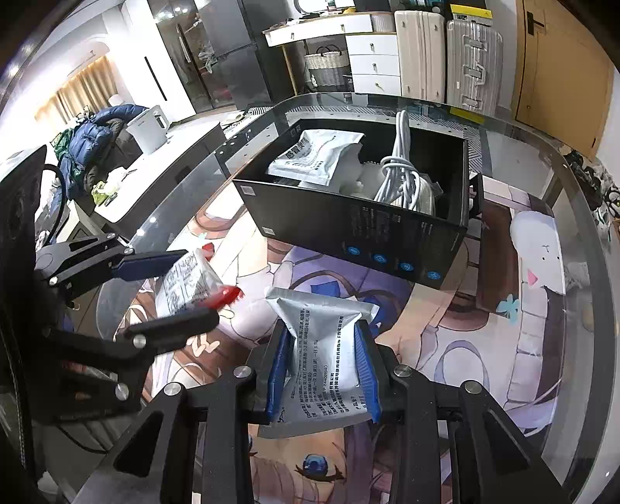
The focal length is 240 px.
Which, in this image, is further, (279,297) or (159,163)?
(159,163)

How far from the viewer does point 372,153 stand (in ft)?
0.728

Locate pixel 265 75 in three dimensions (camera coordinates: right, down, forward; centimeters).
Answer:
(-46.0, -157.2, 143.3)

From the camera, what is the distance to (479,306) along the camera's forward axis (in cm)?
15.7

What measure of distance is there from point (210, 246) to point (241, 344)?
12.0 centimetres

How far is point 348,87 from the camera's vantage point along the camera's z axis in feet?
4.573

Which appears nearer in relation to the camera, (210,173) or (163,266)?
(163,266)

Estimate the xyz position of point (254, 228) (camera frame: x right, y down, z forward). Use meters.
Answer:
(-0.070, -0.042, 0.243)

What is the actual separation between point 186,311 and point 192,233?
7.04 inches

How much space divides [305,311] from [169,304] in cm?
8.2

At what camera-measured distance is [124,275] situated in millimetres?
118

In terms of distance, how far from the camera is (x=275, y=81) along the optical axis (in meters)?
1.525

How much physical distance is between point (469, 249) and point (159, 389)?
313 millimetres

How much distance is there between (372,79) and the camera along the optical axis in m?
1.212

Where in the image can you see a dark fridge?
(228,58)

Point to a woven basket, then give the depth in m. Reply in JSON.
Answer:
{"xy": [325, 69], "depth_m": 1.307}

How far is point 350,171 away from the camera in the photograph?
190 millimetres

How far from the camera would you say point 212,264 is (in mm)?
228

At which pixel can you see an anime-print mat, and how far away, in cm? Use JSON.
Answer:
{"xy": [484, 310], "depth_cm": 15.4}
